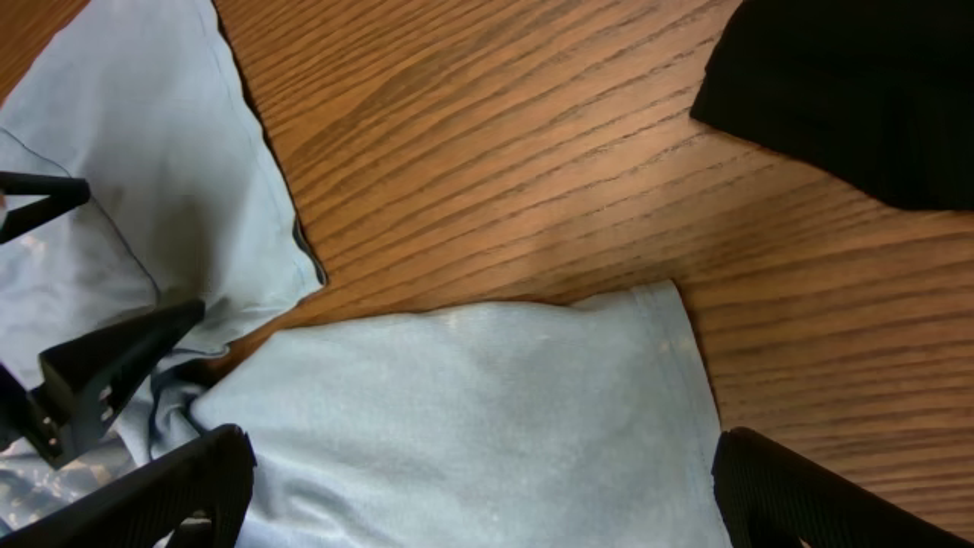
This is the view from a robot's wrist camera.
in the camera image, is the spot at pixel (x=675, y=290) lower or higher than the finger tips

higher

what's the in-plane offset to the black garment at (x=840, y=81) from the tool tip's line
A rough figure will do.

11 centimeters right / 6 centimeters up

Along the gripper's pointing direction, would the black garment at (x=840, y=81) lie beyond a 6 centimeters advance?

yes

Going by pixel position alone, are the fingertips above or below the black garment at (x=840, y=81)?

below

